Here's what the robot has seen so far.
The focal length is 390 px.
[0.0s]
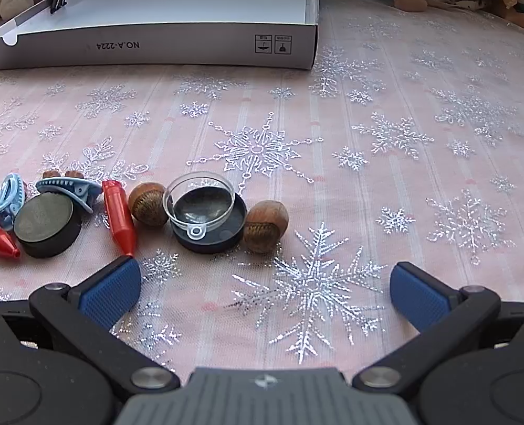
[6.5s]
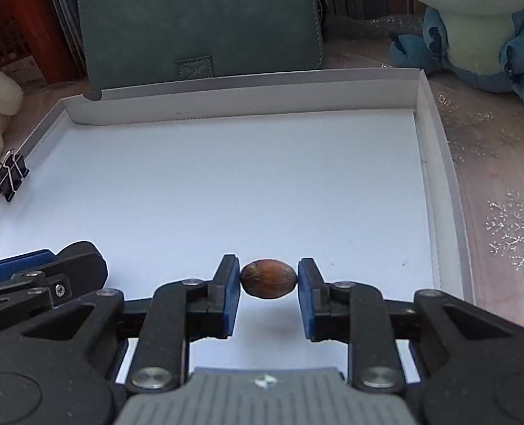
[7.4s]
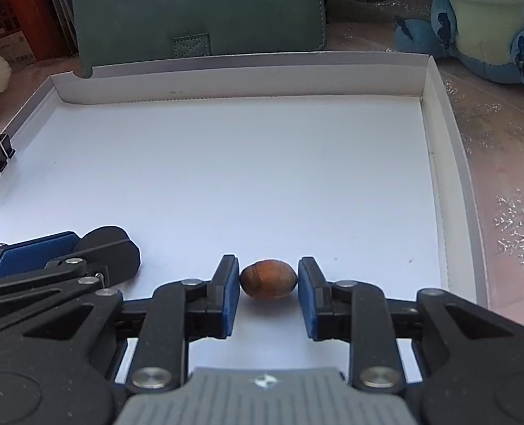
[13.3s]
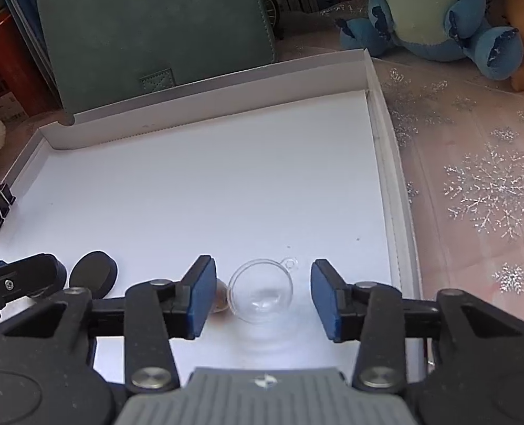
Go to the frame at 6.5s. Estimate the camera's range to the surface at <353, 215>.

20.8 cm.

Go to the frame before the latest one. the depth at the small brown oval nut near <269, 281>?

14.0 cm.

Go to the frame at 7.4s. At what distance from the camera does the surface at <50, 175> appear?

24.9 cm.

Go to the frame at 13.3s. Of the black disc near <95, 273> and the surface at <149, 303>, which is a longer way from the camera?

The black disc near <95, 273>.

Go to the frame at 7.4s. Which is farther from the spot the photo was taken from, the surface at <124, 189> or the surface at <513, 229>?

The surface at <124, 189>.

